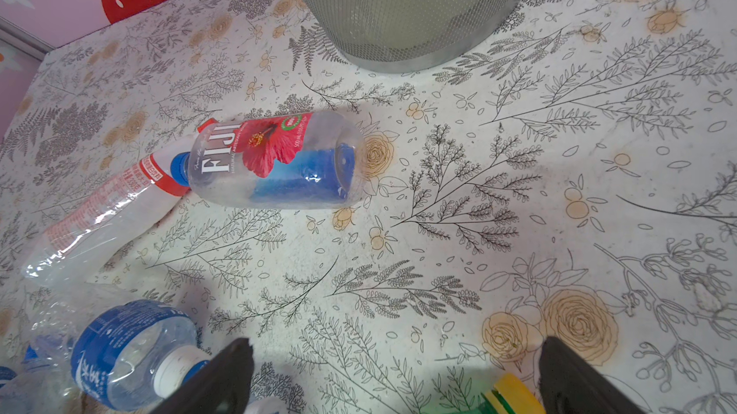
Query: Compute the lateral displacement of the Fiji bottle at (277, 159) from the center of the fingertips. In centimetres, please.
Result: left: 8 cm
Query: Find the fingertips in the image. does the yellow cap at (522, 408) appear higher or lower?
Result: lower
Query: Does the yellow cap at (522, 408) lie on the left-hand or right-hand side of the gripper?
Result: right
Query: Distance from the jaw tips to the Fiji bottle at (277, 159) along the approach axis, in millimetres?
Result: about 125 mm
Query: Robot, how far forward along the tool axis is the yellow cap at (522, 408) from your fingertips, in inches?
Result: about 1 in
